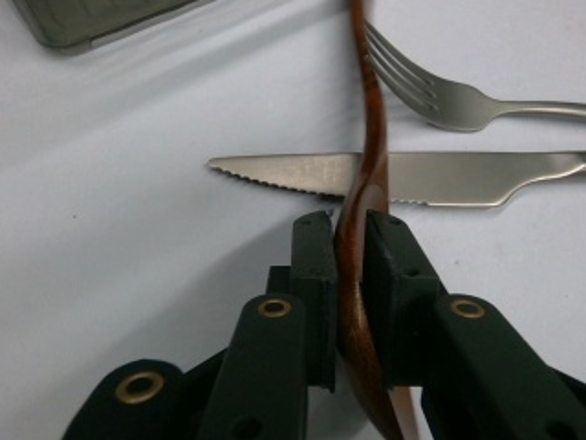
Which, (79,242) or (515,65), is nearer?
(79,242)

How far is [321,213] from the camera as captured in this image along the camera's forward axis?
0.116 metres

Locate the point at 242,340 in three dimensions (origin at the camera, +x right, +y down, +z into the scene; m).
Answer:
(-0.008, 0.019, 0.063)

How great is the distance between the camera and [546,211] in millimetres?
135

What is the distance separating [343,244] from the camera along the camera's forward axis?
3.62 inches

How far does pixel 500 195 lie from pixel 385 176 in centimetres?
4.4

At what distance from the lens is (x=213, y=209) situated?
0.125m

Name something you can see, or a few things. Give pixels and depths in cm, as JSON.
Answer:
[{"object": "wooden utensil", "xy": [359, 248], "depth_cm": 9.1}, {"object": "fork", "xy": [475, 103], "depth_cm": 15.0}, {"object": "knife", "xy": [436, 178], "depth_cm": 13.4}]

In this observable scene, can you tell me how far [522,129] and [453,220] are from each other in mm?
53

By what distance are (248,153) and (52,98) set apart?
6.8cm

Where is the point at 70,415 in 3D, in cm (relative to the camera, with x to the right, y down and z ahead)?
(-5.5, 4.9, 10.1)

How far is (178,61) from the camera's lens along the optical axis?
0.147m

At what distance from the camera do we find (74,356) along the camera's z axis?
0.348ft

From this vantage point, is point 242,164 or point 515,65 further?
point 515,65

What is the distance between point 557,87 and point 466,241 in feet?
0.289

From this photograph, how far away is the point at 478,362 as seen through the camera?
5.6 cm

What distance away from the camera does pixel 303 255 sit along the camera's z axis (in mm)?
83

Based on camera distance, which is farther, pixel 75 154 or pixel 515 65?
pixel 515 65
